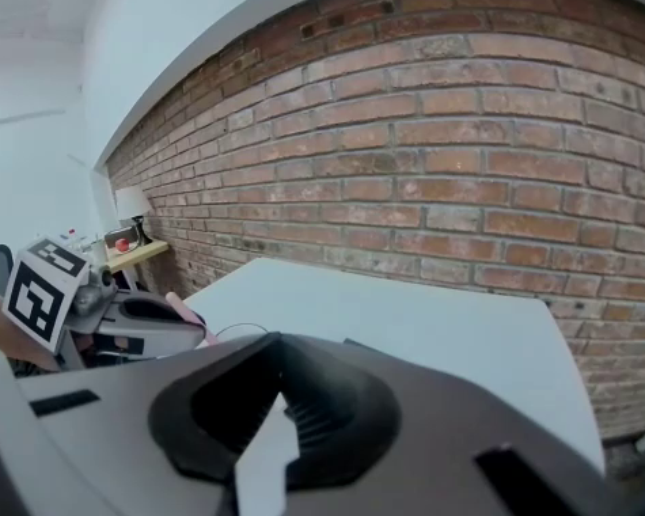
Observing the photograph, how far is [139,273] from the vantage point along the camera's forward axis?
1626mm

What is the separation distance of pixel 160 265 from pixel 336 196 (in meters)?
1.37

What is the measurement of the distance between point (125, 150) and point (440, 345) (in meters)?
1.83

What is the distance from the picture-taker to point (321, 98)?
38.7cm

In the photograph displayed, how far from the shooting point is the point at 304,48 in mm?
338

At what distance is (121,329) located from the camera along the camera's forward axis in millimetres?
124

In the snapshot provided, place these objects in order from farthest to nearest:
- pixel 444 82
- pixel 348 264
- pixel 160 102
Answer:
pixel 160 102, pixel 348 264, pixel 444 82

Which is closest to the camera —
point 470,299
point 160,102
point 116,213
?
point 470,299

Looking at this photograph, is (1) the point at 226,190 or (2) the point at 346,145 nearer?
(2) the point at 346,145

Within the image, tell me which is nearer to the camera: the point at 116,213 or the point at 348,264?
the point at 348,264

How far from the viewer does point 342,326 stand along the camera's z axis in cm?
37.4

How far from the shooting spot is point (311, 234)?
1.796 ft

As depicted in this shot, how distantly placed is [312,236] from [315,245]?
2.4 cm

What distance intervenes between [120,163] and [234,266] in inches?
55.63

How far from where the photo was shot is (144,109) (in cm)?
55.1

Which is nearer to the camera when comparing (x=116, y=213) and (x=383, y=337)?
(x=383, y=337)

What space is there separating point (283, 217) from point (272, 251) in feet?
0.42

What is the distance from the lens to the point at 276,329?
0.37 m

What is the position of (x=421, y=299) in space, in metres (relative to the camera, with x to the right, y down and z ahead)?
(0.210, 0.089, 0.422)

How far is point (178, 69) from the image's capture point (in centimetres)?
38.6

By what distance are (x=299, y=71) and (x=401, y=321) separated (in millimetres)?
590

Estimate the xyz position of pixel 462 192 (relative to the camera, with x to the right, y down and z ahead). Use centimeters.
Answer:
(27.9, -12.2, 36.0)

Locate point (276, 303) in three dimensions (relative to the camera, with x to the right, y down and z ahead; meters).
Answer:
(-0.101, 0.102, 0.445)
